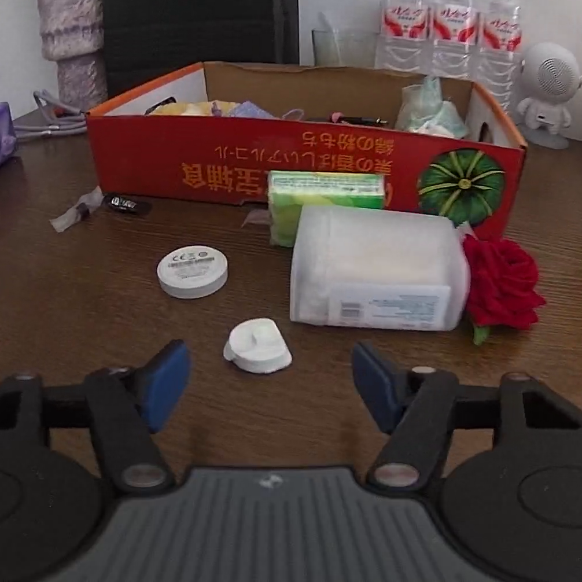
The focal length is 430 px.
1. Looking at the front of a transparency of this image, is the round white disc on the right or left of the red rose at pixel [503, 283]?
left
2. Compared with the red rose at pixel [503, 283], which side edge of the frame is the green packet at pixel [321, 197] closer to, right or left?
left
